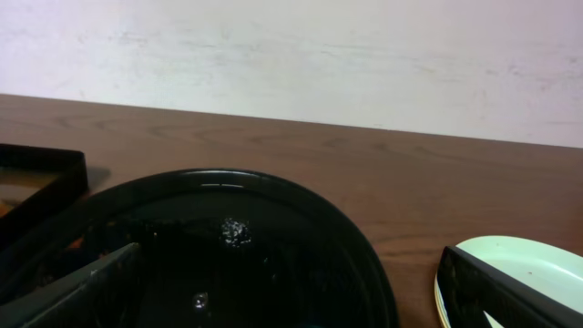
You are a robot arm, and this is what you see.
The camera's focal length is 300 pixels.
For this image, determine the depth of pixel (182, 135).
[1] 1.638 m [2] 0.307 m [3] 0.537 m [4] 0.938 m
3
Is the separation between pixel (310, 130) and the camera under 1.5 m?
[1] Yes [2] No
1
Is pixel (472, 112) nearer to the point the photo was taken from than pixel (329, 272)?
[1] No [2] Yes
1
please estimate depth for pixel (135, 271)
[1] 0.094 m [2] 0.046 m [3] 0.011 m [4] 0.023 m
1
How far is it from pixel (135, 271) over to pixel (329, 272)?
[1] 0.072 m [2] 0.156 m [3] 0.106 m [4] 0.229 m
4
